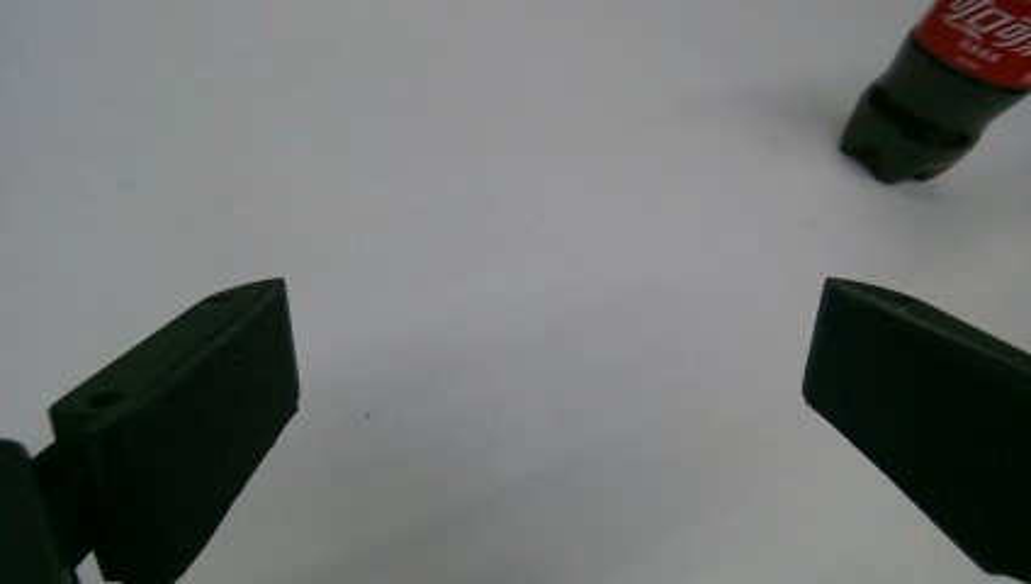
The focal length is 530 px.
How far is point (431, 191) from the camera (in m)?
0.240
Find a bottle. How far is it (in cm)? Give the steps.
Pixel: (954, 81)
Endpoints: (903, 49), (991, 119)
Size in pixels = √((991 − 903)² + (119 − 49)²) = 112 px
Physical size ≈ 5.5 cm
Distance = focal length × physical size ÷ size in pixels = 530 × 5.5 ÷ 112 = 26.0 cm
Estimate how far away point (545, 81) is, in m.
0.306
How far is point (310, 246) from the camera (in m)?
0.212
